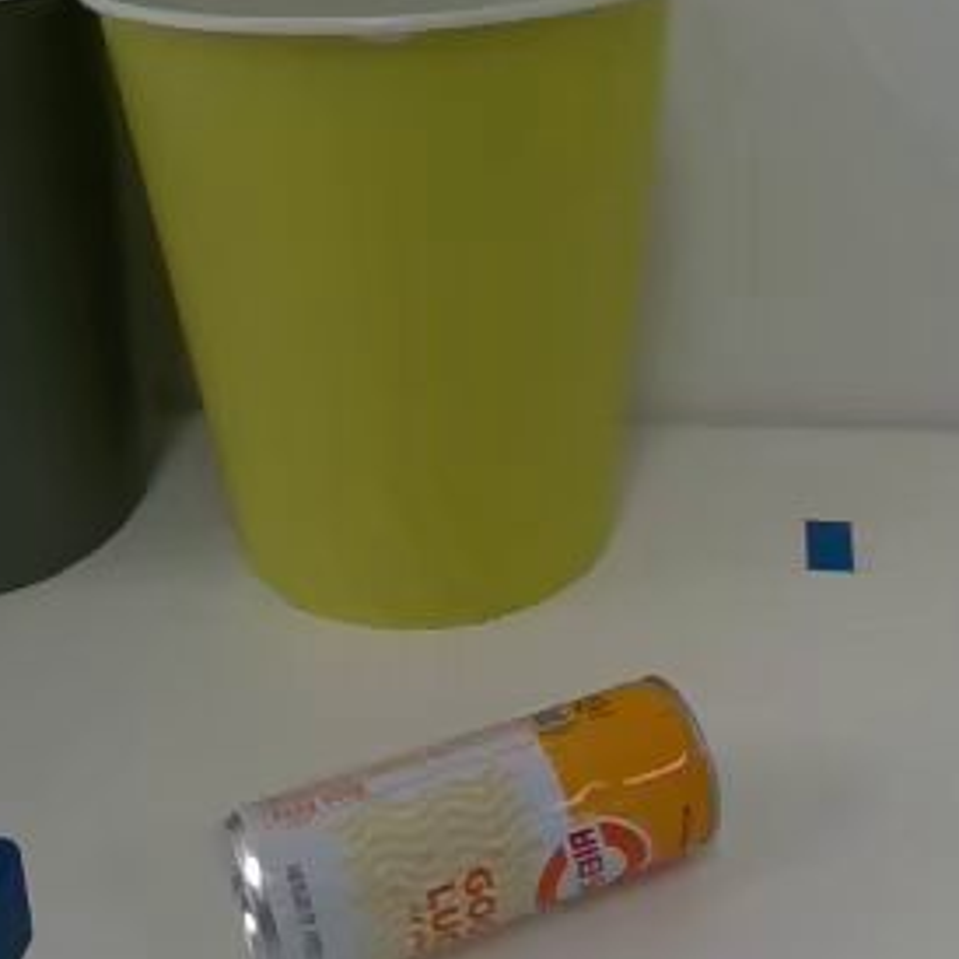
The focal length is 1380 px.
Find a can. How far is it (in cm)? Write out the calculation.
Position in the image: (477, 841)
Endpoints: (244, 917), (712, 761)
Size in the image = sqrt((712 - 244)^2 + (917 - 761)^2) = 493 px
True size: about 13.5 cm
Depth = focal length * true size / size in the image = 1380 * 13.5 / 493 = 37.8 cm
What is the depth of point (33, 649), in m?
0.516
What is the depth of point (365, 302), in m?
0.444
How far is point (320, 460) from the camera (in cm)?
48.5
